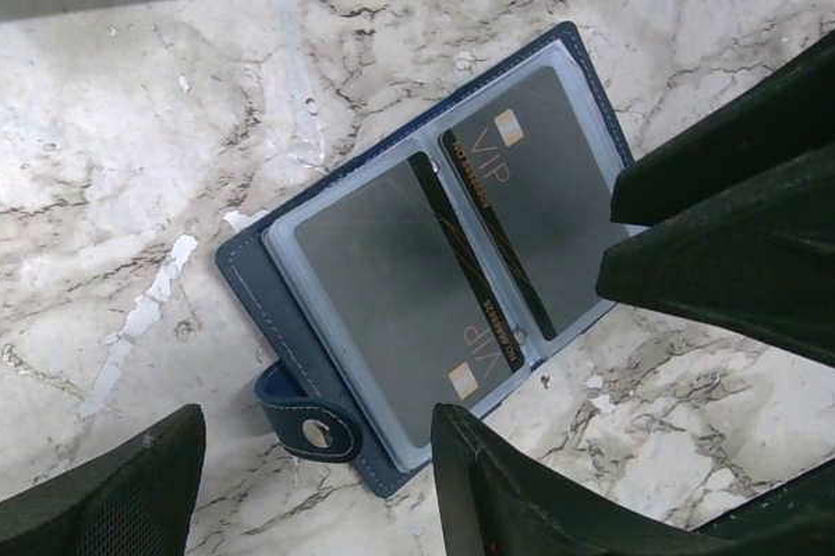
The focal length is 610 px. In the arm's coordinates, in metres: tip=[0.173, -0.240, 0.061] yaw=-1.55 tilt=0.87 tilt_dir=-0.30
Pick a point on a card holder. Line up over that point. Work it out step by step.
Card holder: at (310, 404)
Spot straight below the gripper: (295, 405)
Offset right in the picture: about 0.003 m
Offset up in the picture: about 0.000 m
Picture right, in the arm's axes = (cos(yaw), sin(yaw)) = (cos(-1.55), sin(-1.55)) = (0.021, -1.000)
Picture up, in the arm's axes = (-sin(yaw), cos(yaw)) = (1.000, 0.021)
Move = offset right * picture right + offset up * picture up = 0.003 * (0.021, -1.000) + 0.000 * (1.000, 0.021) = (0.000, -0.003) m
New position = tip + move = (0.173, -0.240) + (0.000, -0.003) = (0.173, -0.243) m
Distance to move = sqrt(0.000^2 + (-0.003)^2) = 0.003 m
Lined up before the move (within 0.02 m)? 0.003 < 0.02, so yes
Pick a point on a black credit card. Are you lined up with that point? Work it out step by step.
Black credit card: at (516, 147)
Spot straight below the gripper: (295, 405)
Offset right in the picture: about 0.086 m
Offset up in the picture: about 0.082 m
Picture right, in the arm's axes = (cos(yaw), sin(yaw)) = (cos(-1.55), sin(-1.55)) = (0.021, -1.000)
Picture up, in the arm's axes = (-sin(yaw), cos(yaw)) = (1.000, 0.021)
Move = offset right * picture right + offset up * picture up = 0.086 * (0.021, -1.000) + 0.082 * (1.000, 0.021) = (0.084, -0.084) m
New position = tip + move = (0.173, -0.240) + (0.084, -0.084) = (0.257, -0.324) m
Distance to move = sqrt(0.084^2 + (-0.084)^2) = 0.119 m
Lined up (within 0.02 m)? 0.119 >= 0.02, so no
